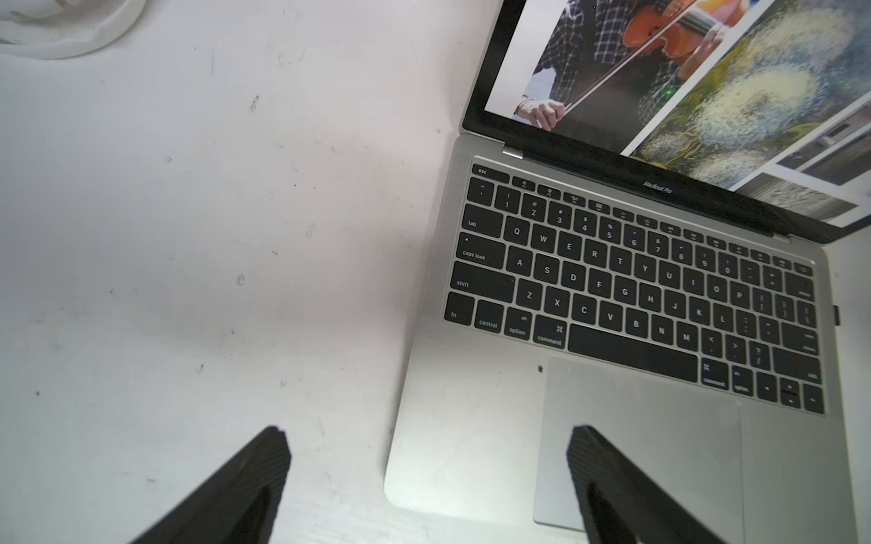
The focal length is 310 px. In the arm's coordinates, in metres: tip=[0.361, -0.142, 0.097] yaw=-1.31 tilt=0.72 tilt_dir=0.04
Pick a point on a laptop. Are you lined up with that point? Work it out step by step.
Laptop: pixel (658, 174)
Where the gripper would land if it went straight down: (403, 395)
Error right in the image ≈ 0.182 m
Error up in the image ≈ 0.138 m
Image right, in the arm's axes = (cos(yaw), sin(yaw)) = (cos(-1.31), sin(-1.31)) = (0.258, -0.966)
Image up, in the arm's axes = (-sin(yaw), cos(yaw)) = (0.966, 0.258)
Move = error right × image right + error up × image up = 0.182 × (0.258, -0.966) + 0.138 × (0.966, 0.258) = (0.180, -0.140) m
Target = tip + move = (0.361, -0.142) + (0.180, -0.140) = (0.541, -0.282) m
Length of the move = √(0.180² + (-0.140)²) = 0.228 m
Lined up (within 0.02 m)? 0.228 ≥ 0.02, so no
